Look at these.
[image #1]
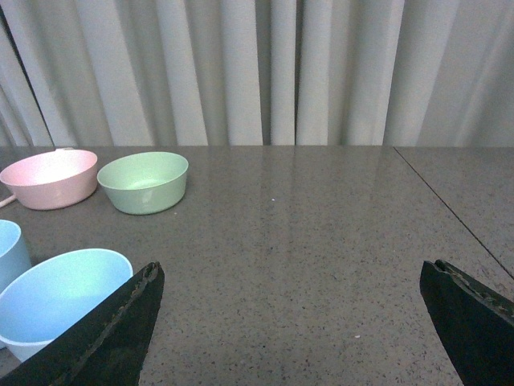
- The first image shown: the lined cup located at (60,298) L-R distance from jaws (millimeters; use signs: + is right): -150
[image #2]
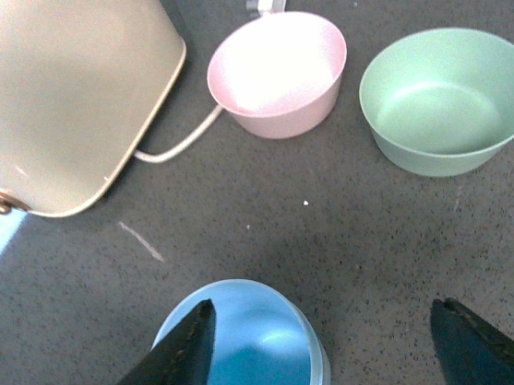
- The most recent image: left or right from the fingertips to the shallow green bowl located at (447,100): right
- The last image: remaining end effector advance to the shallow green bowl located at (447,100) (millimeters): 224
